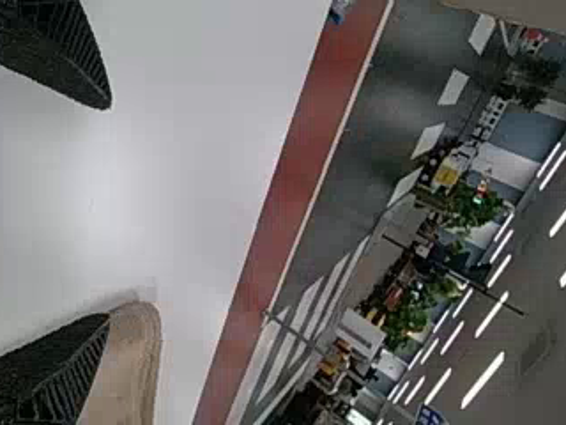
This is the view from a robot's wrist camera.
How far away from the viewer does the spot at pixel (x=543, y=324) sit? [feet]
About 17.9 feet

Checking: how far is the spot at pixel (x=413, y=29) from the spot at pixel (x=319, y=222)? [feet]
About 6.3 feet

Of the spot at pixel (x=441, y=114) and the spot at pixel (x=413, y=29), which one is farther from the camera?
The spot at pixel (x=441, y=114)

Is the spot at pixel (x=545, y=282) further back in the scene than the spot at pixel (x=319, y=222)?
Yes

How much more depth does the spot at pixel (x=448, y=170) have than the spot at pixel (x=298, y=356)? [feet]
About 5.3 feet

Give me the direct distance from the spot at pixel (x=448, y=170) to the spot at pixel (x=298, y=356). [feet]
About 16.5 feet

